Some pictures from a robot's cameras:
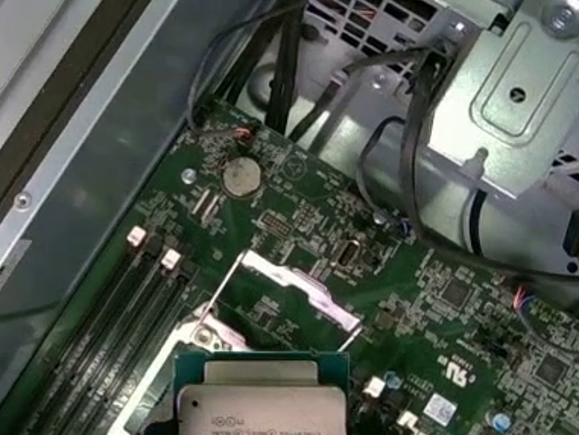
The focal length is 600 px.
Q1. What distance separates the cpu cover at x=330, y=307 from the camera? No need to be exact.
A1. 304 millimeters

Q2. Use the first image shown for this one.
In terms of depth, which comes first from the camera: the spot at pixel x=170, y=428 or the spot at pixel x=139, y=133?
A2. the spot at pixel x=170, y=428

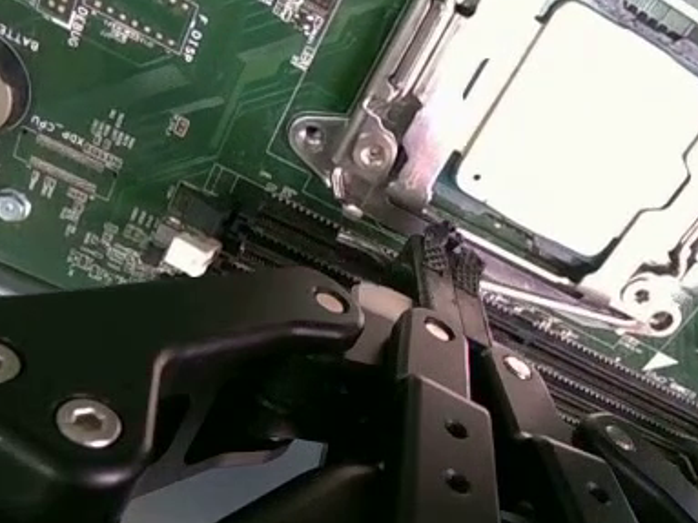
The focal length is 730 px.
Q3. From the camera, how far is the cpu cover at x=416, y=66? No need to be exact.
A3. 141 millimeters

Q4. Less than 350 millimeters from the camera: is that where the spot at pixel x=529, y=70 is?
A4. yes

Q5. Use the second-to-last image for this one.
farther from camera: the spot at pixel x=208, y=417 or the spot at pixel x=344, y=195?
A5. the spot at pixel x=344, y=195

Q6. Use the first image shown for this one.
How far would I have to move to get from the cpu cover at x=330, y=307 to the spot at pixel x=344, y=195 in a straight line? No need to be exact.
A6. 58 millimeters

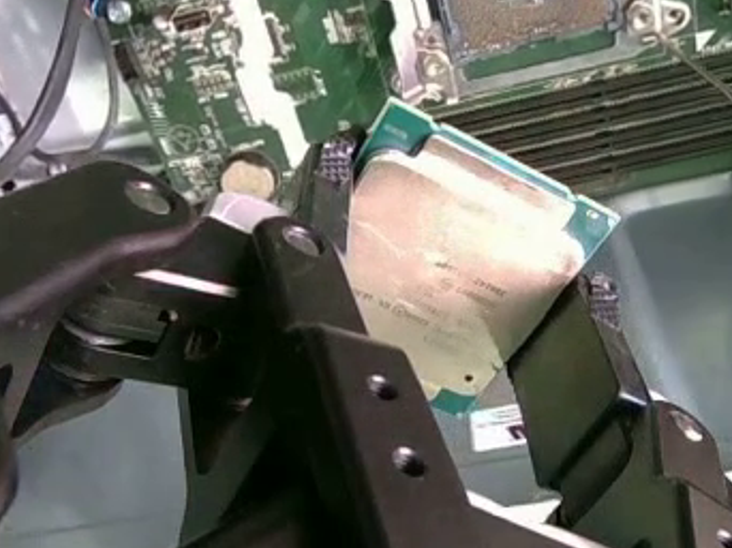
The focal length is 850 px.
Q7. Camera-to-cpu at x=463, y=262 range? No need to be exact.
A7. 150 millimeters

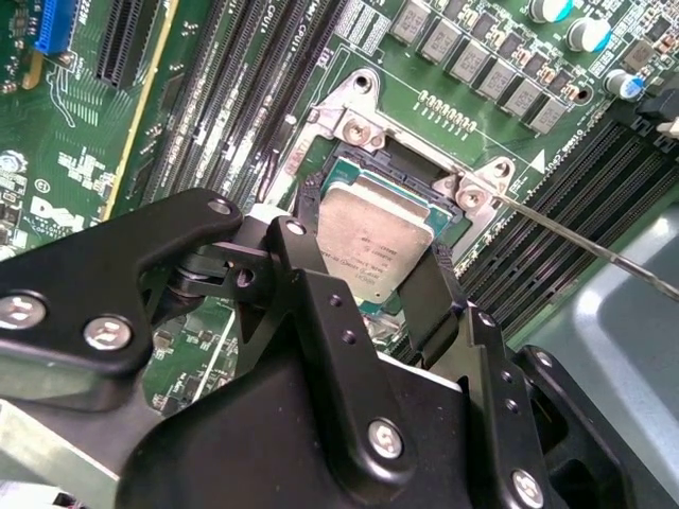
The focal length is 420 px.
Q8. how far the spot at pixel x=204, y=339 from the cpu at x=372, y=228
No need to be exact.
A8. 97 millimeters

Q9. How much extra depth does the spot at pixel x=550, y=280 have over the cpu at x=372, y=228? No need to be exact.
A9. 22 millimeters

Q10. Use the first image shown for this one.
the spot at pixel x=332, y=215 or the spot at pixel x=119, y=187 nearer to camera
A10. the spot at pixel x=119, y=187

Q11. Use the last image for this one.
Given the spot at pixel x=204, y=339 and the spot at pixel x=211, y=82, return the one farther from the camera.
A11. the spot at pixel x=204, y=339

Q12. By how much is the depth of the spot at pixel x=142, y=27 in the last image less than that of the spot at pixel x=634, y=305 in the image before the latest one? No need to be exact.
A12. 154 millimeters

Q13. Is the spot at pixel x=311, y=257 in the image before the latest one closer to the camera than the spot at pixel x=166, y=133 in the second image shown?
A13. yes

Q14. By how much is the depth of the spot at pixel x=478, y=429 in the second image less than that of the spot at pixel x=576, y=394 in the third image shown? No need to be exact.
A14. 41 millimeters

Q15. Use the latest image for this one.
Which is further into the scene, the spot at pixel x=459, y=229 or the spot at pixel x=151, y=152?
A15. the spot at pixel x=459, y=229

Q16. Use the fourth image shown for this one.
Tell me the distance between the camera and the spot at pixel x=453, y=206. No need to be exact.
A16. 150 millimeters

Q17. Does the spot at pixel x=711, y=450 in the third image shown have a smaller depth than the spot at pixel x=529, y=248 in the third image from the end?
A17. yes

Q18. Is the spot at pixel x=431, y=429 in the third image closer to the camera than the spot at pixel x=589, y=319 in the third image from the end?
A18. yes

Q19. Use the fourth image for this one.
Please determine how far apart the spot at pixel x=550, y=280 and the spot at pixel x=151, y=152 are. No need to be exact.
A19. 153 millimeters

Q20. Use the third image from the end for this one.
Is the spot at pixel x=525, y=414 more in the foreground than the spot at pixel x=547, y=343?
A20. yes

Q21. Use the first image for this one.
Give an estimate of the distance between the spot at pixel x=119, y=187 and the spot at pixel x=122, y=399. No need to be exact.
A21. 110 millimeters

